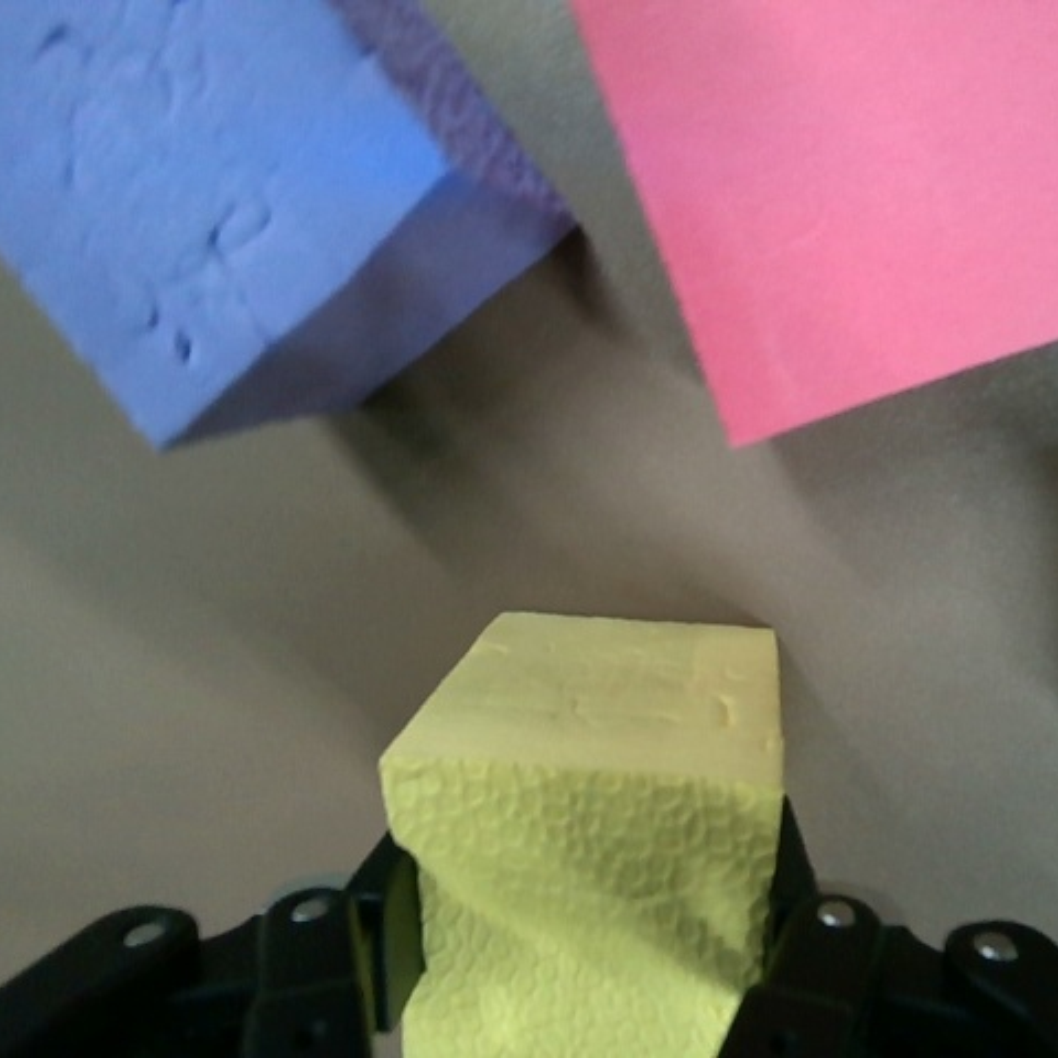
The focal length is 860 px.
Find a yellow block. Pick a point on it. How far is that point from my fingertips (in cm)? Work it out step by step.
Where the fingertips would meet: pixel (601, 861), depth ≈ 16.4 cm
Yellow block: pixel (583, 787), depth ≈ 12.2 cm
Ahead = object depth - fingertip depth = 12.2 - 16.4 = -4.2 cm
Right of the fingertips ≈ 0.0 cm
Down from the fingertips ≈ -2.7 cm
Total distance = √(ahead² + right² + down²) = √((-4.2)² + 0.0² + (-2.7)²) = 5.0 cm
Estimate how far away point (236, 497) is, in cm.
18.7
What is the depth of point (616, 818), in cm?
12.3
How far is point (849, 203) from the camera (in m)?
0.10
